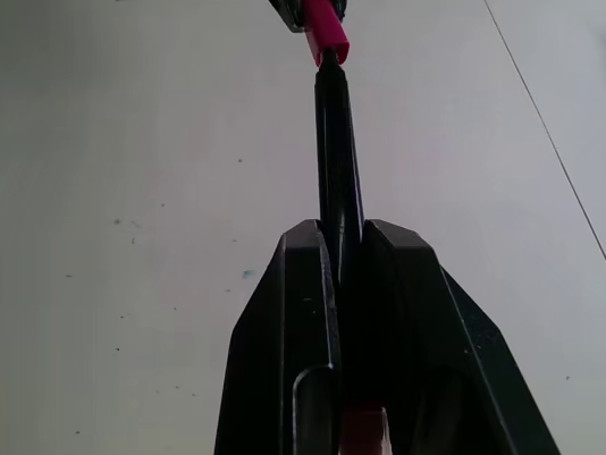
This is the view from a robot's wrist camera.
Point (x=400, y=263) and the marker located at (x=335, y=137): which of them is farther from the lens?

The marker located at (x=335, y=137) is more distant.

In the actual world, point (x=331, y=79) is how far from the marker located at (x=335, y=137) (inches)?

About 0.8 inches, straight-line.

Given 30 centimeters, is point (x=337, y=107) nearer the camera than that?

yes

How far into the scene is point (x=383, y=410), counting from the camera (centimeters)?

Maybe 7.4 centimeters.

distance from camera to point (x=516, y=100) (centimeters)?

The camera is 28.0 centimeters from point (x=516, y=100).

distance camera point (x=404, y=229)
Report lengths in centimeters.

8.8 centimeters or so.

